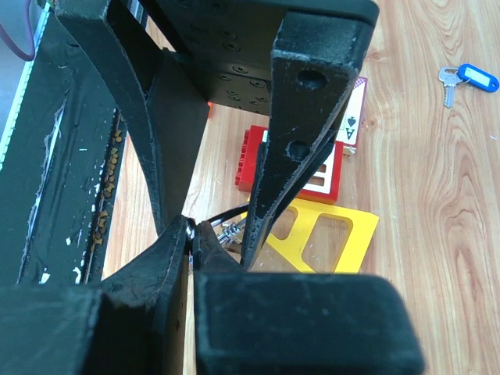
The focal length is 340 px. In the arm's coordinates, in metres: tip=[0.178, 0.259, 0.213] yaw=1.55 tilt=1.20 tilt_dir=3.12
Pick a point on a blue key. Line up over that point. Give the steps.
Blue key: pixel (475, 77)
Spot straight below the gripper: (201, 267)
Error right in the picture ≈ 0.315 m
Error up in the picture ≈ 0.211 m
Picture right, in the arm's axes = (cos(yaw), sin(yaw)) = (cos(1.55), sin(1.55)) = (0.021, 1.000)
Picture up, in the arm's axes = (-sin(yaw), cos(yaw)) = (-1.000, 0.021)
Move = error right × picture right + error up × picture up = 0.315 × (0.021, 1.000) + 0.211 × (-1.000, 0.021) = (-0.204, 0.319) m
Goal = tip + move = (0.178, 0.259) + (-0.204, 0.319) = (-0.026, 0.578) m
Distance to move = √((-0.204)² + 0.319²) = 0.379 m
Lined up already (within 0.02 m)? 0.379 ≥ 0.02, so no
